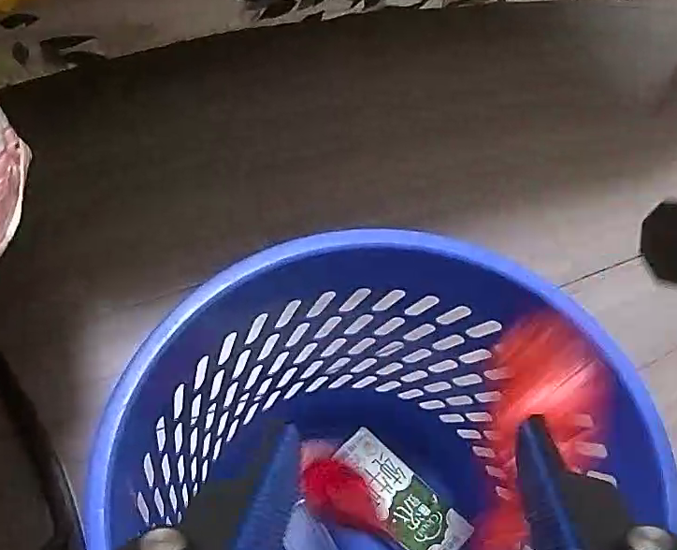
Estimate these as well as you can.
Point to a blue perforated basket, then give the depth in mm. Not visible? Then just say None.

131,419, 214 mm

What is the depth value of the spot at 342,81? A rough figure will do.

664 mm

